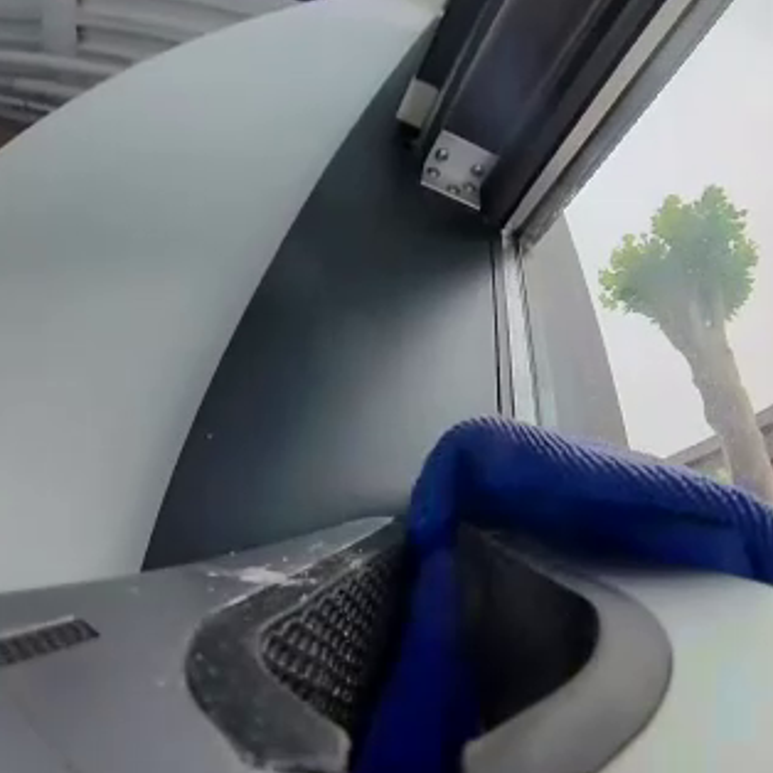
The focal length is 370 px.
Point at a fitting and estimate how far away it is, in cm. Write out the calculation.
Position in the image: (454, 171)
Endpoints: (446, 195), (472, 141)
Size in pixels = √((472 − 446)² + (195 − 141)²) = 60 px
True size ≈ 4.0 cm
Distance = focal length × true size ÷ size in pixels = 370 × 4.0 ÷ 60 = 24.7 cm
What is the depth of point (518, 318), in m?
0.199
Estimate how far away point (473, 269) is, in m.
0.208
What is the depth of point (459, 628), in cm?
9.4
